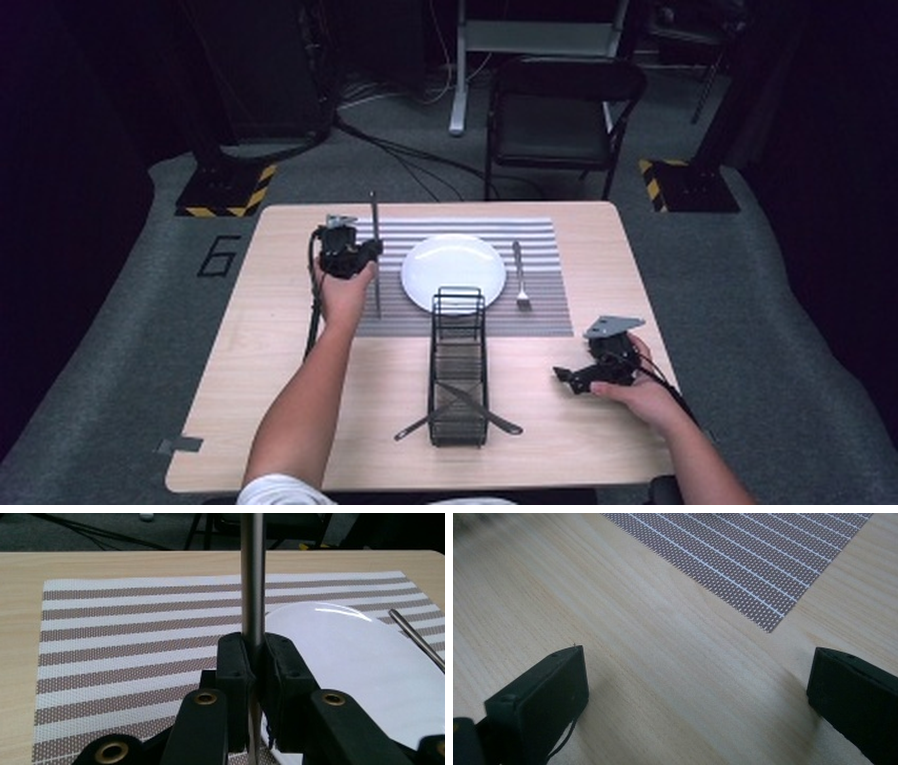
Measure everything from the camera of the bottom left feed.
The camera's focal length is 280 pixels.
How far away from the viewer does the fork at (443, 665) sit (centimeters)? 27.9 centimeters, roughly.
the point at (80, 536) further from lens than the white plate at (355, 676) Yep
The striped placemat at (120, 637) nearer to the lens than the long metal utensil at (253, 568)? Nope
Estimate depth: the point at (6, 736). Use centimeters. About 16.9 centimeters.
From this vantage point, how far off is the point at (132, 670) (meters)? 0.213 meters, roughly.
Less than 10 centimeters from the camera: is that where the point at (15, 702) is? Nope
